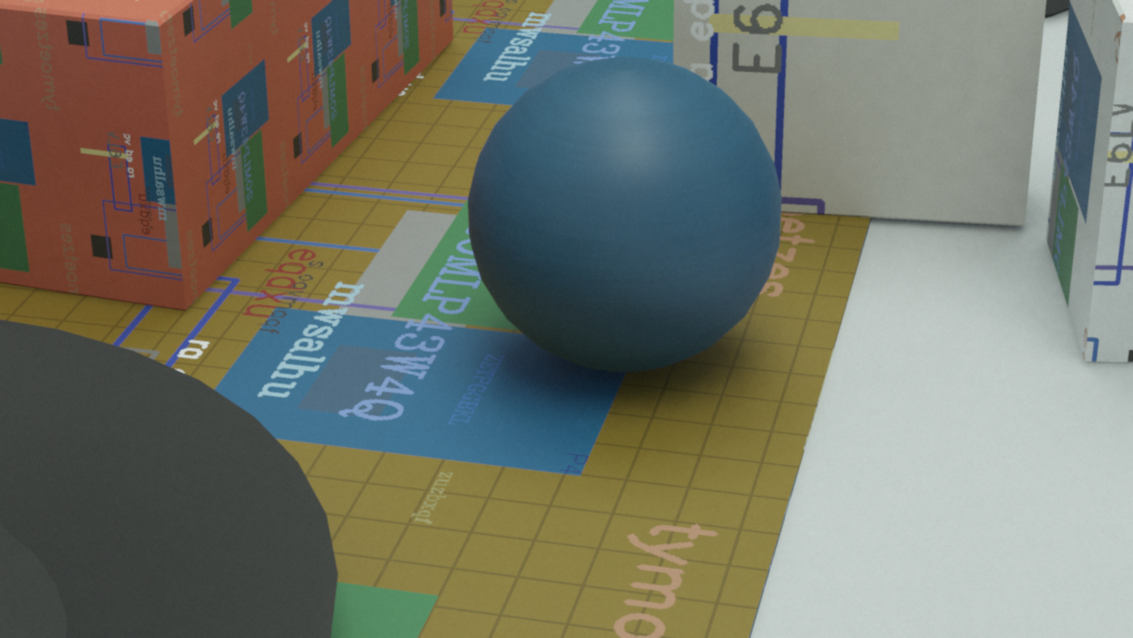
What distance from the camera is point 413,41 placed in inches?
25.39

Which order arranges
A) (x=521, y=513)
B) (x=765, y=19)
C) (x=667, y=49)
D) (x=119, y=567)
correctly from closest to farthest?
(x=119, y=567) < (x=521, y=513) < (x=765, y=19) < (x=667, y=49)

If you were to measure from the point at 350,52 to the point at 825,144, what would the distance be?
0.419 ft

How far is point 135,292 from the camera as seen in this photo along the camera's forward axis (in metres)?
0.531

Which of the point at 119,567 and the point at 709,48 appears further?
the point at 709,48

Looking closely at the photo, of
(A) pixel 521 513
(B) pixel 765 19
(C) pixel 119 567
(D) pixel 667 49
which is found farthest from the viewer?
(D) pixel 667 49

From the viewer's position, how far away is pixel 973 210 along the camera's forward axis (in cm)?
56.5

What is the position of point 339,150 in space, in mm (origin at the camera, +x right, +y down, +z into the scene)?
(-59, -44, 604)

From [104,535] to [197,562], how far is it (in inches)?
0.97

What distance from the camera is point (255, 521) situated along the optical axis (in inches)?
16.75

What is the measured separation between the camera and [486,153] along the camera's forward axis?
1.591ft

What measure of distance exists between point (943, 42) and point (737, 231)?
0.103 m

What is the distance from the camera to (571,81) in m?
0.479

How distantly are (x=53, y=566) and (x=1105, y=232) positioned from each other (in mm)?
227

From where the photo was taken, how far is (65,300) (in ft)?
1.754

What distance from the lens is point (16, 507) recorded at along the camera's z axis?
447 mm

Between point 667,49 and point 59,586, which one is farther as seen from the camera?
point 667,49

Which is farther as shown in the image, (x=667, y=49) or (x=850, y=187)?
(x=667, y=49)

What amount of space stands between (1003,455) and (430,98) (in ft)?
0.739

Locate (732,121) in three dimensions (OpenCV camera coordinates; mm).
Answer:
(34, -41, 478)

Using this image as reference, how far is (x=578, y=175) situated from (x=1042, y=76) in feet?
0.767

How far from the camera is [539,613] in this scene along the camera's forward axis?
16.72 inches

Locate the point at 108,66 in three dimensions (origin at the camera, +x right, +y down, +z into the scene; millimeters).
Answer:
(-99, -55, 505)
